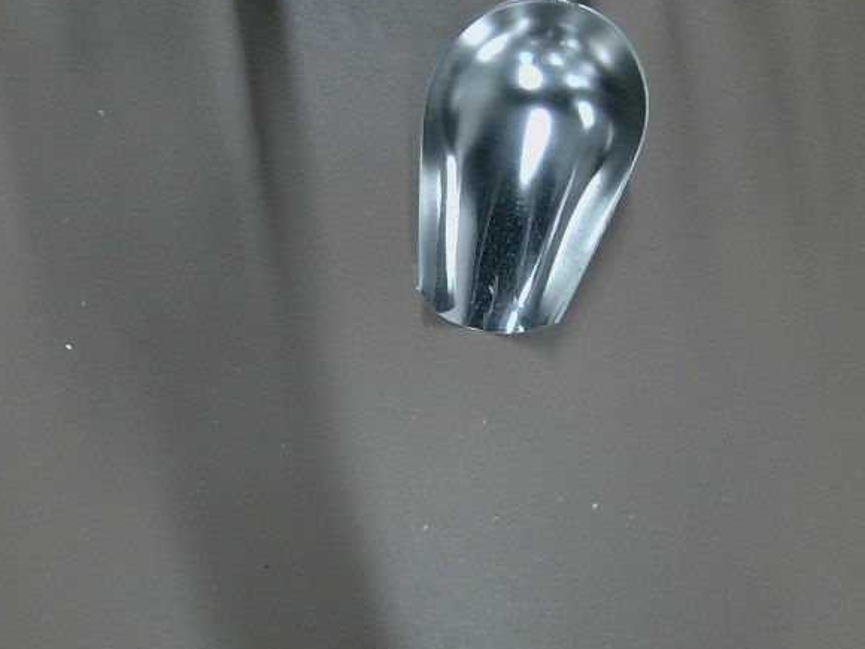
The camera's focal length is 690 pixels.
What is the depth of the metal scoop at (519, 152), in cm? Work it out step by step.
Real size: about 9.6 cm
Opposite edges: (423, 120), (624, 187)
Size in the image = sqrt((624 - 423)^2 + (187 - 120)^2) = 212 px
Distance = focal length * real size / size in the image = 690 * 9.6 / 212 = 31.2 cm
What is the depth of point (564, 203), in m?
0.316
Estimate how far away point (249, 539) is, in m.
0.352
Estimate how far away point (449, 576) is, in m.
0.350
